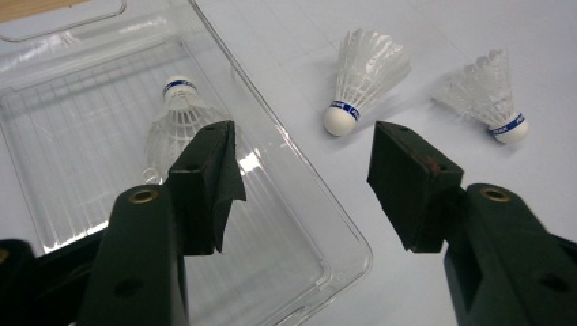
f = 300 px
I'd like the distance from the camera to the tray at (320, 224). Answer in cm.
21.5 cm
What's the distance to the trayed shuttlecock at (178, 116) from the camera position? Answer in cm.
22.8 cm
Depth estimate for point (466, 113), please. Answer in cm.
26.5 cm
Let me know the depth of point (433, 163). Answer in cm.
8.2 cm
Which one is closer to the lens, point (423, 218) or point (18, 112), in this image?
point (423, 218)
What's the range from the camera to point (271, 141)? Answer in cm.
23.9 cm
